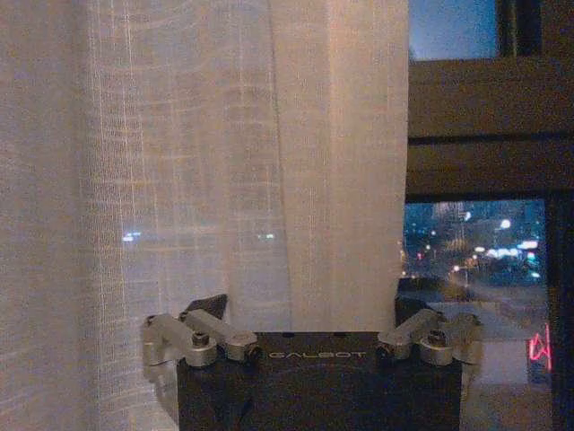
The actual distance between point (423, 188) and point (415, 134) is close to 4.7 centimeters.
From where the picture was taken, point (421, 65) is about 29.4 centimeters away.
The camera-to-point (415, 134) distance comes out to 30.6 centimeters.
